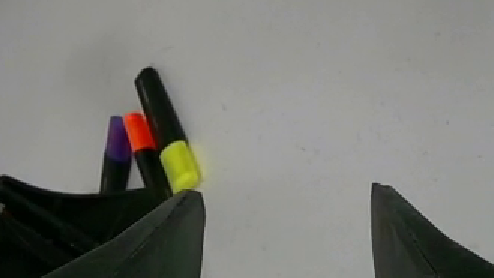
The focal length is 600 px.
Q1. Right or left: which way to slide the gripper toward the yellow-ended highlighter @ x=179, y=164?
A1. left

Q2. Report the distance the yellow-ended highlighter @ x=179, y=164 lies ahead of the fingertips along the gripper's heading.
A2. 17.6 cm

